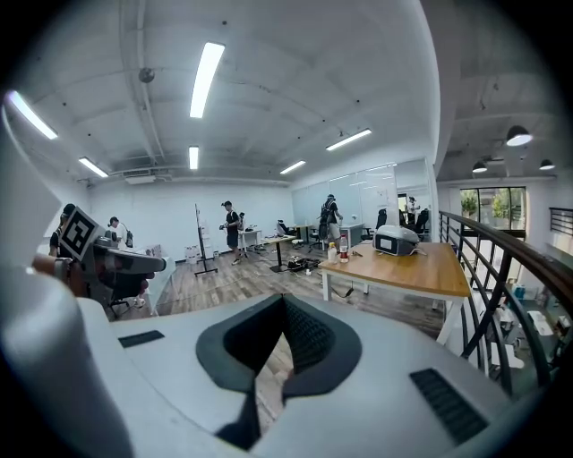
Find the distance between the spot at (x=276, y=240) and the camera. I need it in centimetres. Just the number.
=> 266.7
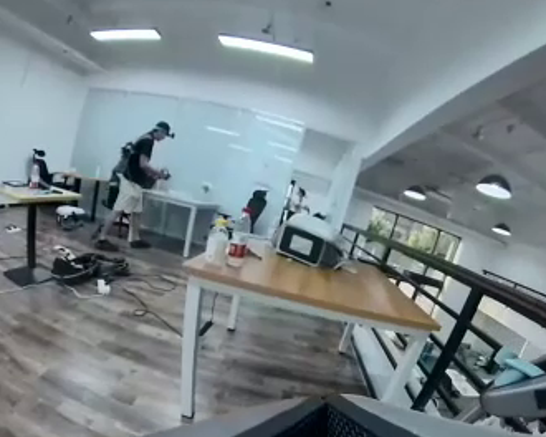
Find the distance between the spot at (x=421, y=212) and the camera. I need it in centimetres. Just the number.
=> 622.5
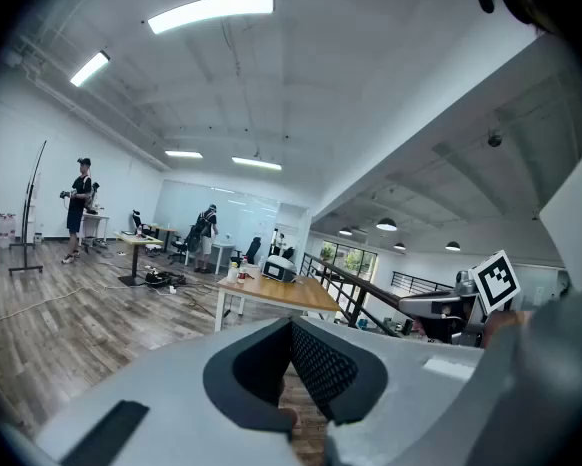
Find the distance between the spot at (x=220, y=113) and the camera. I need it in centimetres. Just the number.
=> 292.9
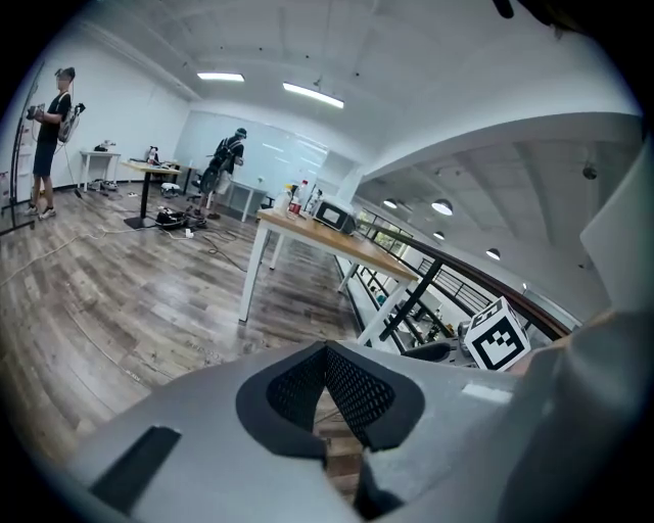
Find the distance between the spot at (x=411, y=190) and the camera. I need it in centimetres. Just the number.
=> 541.5
